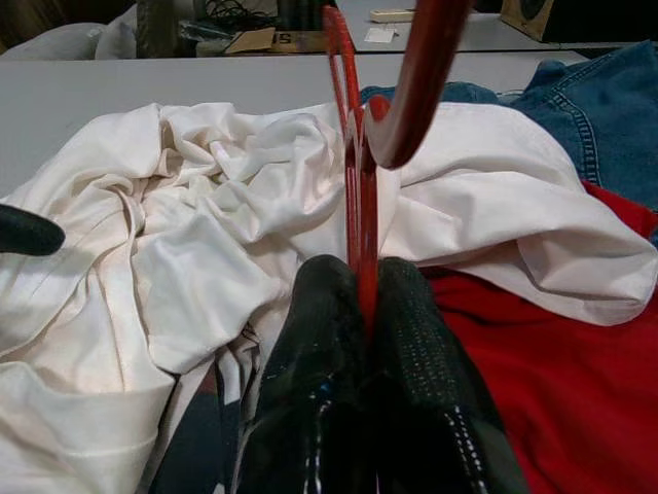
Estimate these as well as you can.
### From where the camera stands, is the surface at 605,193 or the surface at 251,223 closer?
The surface at 251,223.

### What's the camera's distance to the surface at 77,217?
About 236 mm.

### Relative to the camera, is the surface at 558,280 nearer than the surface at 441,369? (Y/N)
N.

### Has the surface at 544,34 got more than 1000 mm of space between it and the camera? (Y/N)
N.

